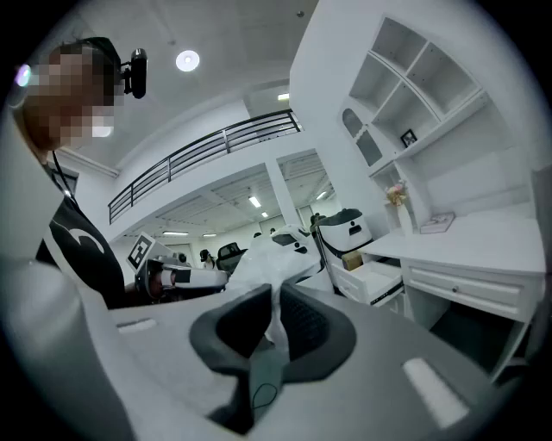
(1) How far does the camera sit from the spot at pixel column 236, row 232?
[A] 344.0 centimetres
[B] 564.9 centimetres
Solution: B
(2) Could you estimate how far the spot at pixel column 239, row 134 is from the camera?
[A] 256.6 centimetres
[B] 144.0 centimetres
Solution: A
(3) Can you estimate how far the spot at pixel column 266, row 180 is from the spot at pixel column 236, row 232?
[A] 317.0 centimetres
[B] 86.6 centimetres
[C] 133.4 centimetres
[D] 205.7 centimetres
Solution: A
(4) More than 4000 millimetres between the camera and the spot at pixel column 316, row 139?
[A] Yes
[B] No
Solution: B
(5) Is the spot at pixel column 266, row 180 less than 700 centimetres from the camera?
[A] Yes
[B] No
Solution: A
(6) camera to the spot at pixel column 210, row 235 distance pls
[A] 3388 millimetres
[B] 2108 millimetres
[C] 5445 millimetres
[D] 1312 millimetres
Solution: C
